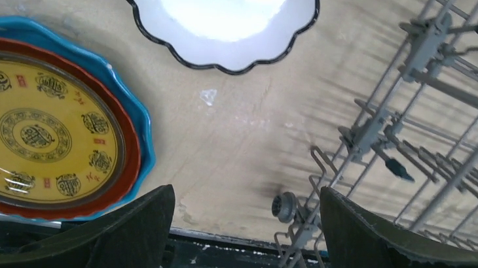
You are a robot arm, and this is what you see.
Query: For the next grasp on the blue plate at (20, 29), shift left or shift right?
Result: left
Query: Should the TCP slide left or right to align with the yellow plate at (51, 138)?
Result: left
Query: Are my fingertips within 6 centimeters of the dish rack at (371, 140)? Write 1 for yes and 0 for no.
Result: 0
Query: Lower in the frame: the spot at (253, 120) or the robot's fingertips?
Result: the robot's fingertips
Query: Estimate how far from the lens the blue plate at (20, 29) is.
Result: 19.4 centimeters
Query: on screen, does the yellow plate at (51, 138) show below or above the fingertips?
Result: above
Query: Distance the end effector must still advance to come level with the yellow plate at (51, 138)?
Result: 9.0 centimeters
